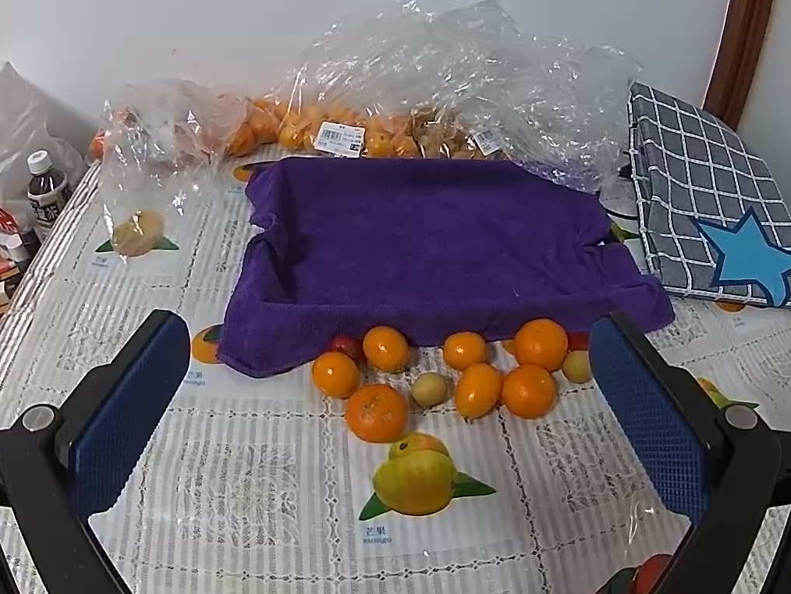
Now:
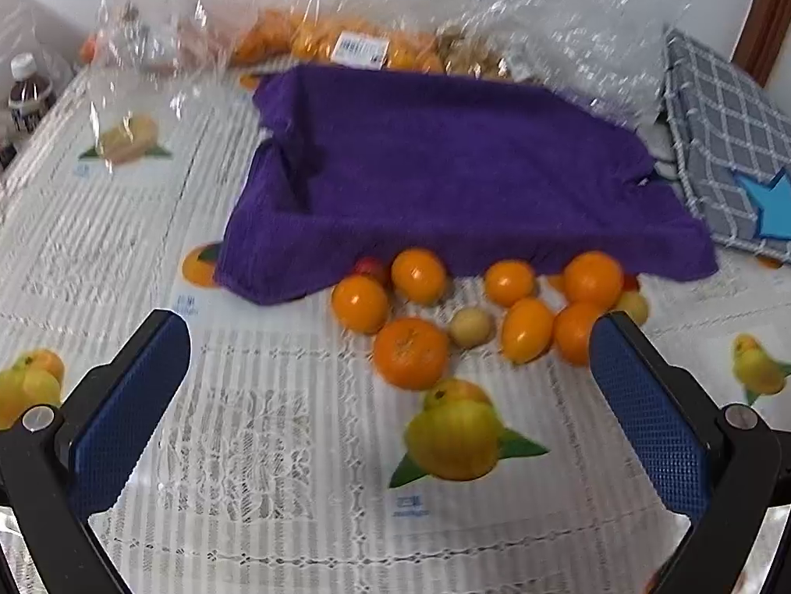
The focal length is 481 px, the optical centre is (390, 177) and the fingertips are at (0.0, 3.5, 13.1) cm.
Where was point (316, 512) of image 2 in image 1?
[301, 539]
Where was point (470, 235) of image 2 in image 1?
[432, 311]
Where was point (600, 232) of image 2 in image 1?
[554, 298]
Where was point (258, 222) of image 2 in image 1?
[250, 309]
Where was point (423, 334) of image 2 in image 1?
[385, 398]
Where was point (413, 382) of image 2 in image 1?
[377, 437]
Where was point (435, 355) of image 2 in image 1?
[394, 415]
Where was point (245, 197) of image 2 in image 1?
[239, 286]
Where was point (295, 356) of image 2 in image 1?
[284, 417]
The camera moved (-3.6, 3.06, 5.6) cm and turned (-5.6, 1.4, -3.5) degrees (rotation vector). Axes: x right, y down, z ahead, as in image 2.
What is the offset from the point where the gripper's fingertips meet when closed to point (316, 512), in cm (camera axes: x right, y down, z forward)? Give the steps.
Same point in image 1: (301, 539)
Lens distortion: too large to triangulate
Depth by eye ≈ 18.6 cm
Right of the camera ≈ -3.5 cm
Down from the camera ≈ 15.9 cm
From the fingertips = (right, down, depth) − fingertips = (-3.5, 15.9, 18.6) − (0.0, 3.5, 13.1) = (-3.5, 12.4, 5.5) cm
Between the fingers? no
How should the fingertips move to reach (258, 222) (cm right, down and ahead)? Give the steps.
Same point in image 1: (250, 309)
Lens distortion: too large to triangulate
Depth by eye ≈ 28.8 cm
Right of the camera ≈ -8.1 cm
Down from the camera ≈ 2.8 cm
From the fingertips = (right, down, depth) − fingertips = (-8.1, 2.8, 28.8) − (0.0, 3.5, 13.1) = (-8.1, -0.7, 15.7) cm
Between the fingers? no
